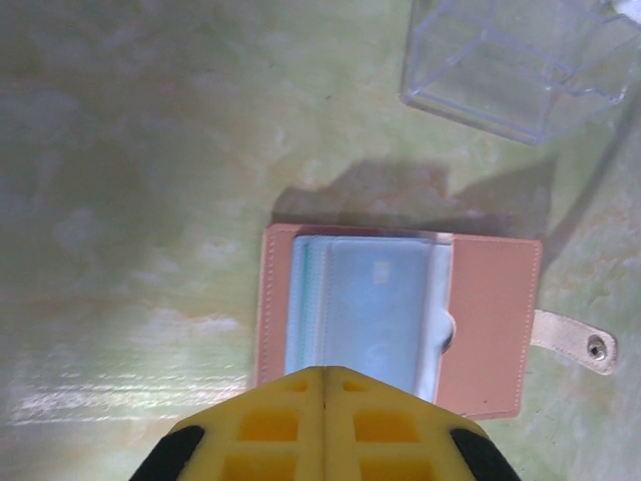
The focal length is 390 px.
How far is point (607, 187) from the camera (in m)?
0.283
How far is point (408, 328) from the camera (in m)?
0.191
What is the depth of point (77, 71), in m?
0.131
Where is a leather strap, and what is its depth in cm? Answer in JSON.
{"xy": [591, 346], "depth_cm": 20.2}
